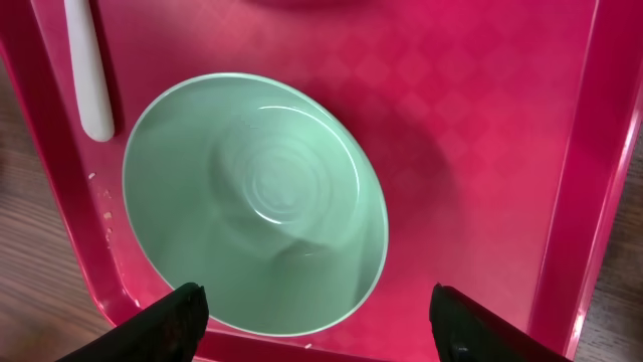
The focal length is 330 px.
In this image, how far are the gripper's fingertips from the green bowl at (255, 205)? Answer: 4.0 inches
